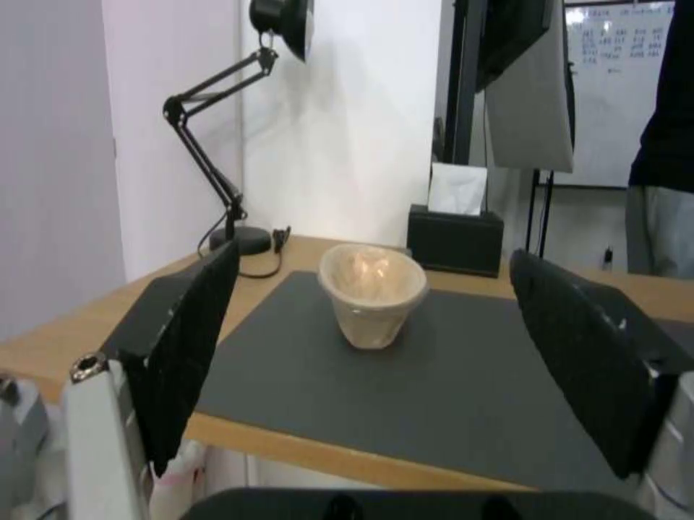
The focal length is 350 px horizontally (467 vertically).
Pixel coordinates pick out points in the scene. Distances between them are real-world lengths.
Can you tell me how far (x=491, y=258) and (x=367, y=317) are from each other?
0.426 meters

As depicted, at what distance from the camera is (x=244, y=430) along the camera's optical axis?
357 mm

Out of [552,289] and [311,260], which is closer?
[552,289]

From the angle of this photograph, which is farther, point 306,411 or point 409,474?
point 306,411

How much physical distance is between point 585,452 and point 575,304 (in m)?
0.310

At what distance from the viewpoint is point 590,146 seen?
2369 mm

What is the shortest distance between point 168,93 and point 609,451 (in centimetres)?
113.5

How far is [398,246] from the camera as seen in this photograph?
0.943m

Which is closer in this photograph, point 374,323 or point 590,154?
point 374,323

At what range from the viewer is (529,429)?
35.2 cm

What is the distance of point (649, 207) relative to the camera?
119.0 cm

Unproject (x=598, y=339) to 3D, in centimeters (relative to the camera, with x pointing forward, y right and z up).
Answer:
(9.0, 6.6, -1.5)

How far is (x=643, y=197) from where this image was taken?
1.219 meters

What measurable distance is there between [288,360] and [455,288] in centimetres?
37.5

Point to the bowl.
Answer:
(372, 292)

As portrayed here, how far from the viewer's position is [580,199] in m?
2.576

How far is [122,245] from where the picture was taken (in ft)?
3.595

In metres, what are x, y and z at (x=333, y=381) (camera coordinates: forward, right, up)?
(0.416, -0.014, -0.106)
